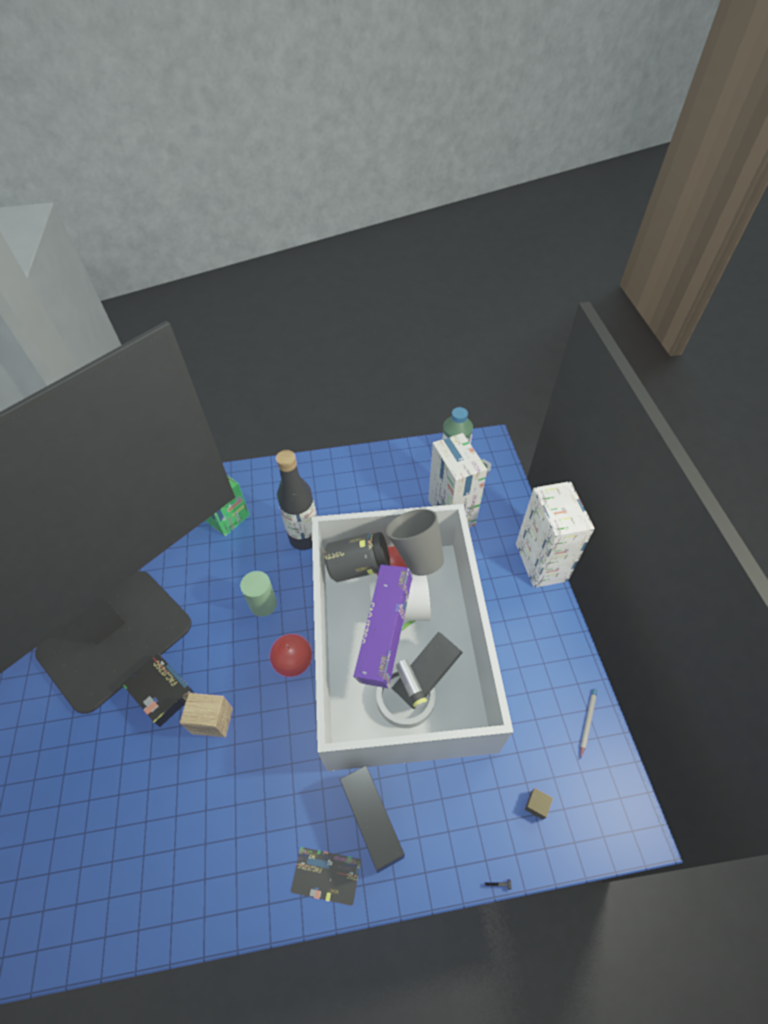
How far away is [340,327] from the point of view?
101.78 inches

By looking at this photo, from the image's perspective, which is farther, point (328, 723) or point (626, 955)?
point (626, 955)

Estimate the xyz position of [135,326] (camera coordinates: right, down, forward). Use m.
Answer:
(-1.145, -0.855, 2.614)

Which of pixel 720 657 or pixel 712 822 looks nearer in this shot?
pixel 720 657

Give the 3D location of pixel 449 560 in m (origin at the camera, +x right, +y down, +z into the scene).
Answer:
(0.121, 0.090, 1.048)

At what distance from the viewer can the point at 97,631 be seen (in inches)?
36.85

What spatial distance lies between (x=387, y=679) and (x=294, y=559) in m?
0.326

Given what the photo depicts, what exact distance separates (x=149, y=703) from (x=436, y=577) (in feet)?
1.684

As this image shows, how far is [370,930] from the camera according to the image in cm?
129.3

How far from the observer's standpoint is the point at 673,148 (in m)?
2.220

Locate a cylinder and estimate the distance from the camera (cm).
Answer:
(259, 593), 93.2 cm

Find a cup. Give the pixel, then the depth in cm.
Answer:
(421, 546), 88.3 cm

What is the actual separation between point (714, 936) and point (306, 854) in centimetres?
109.7

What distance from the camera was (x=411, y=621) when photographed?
3.185ft

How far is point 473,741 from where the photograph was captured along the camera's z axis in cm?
77.9

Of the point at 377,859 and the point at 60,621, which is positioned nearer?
the point at 377,859

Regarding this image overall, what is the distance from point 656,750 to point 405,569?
0.559 metres

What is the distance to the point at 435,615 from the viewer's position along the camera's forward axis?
0.984 m

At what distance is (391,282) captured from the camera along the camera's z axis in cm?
278.6
